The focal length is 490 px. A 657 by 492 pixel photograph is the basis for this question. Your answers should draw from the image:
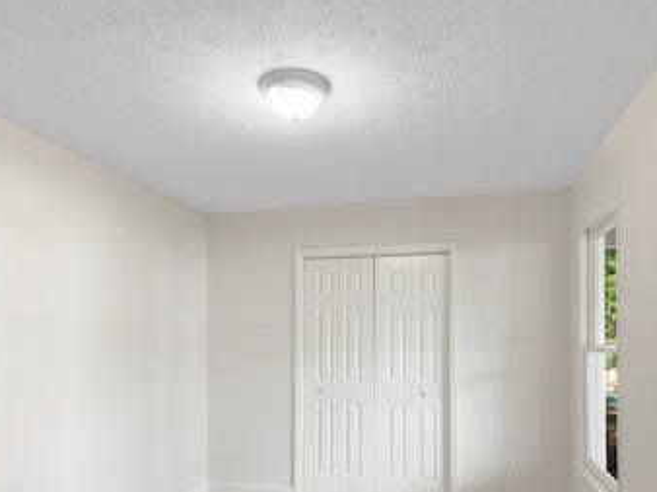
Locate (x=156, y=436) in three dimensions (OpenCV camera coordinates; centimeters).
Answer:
(-126, 142, 347)

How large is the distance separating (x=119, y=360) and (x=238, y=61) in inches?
84.2

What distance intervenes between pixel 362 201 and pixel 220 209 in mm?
1212

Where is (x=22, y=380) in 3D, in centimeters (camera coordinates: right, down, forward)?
(-157, 71, 250)

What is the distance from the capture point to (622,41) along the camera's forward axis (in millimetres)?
1873

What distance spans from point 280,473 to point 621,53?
3.62 metres

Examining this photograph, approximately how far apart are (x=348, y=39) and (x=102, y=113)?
133 cm

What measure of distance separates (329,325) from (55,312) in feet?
6.71

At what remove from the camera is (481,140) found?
2830mm

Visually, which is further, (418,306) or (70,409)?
(418,306)

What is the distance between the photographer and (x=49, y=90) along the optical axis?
2312 mm

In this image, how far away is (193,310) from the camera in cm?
410

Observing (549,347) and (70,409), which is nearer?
(70,409)

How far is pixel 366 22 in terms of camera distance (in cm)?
179

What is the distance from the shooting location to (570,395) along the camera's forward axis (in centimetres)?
341

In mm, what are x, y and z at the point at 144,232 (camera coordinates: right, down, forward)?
(-1301, -62, 3603)

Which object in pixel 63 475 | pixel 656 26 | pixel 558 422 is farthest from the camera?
pixel 558 422

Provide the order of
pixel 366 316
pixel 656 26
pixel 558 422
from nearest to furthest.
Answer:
pixel 656 26, pixel 558 422, pixel 366 316

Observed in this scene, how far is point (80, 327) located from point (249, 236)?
1.71 m

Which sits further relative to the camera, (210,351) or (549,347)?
(210,351)

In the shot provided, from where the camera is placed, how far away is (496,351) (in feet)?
11.9

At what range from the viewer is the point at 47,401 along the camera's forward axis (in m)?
2.63

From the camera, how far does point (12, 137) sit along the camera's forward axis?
2.66 m
